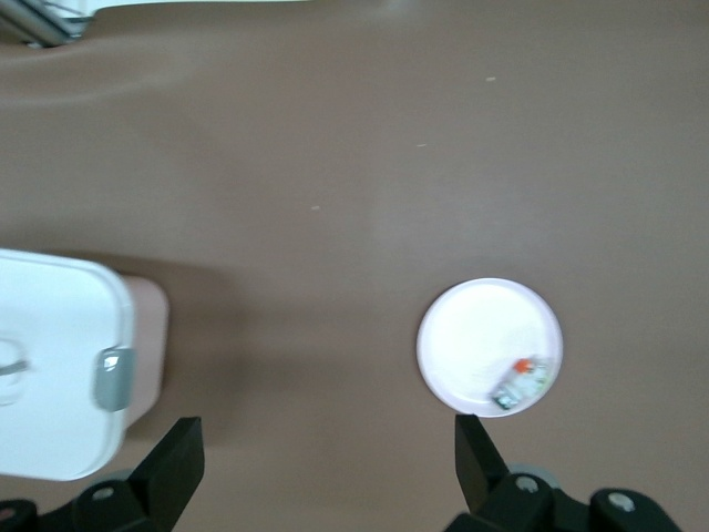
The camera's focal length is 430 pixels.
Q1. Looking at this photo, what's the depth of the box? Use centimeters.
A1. 45.4 centimeters

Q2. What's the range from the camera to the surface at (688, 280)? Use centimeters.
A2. 56.5 centimeters

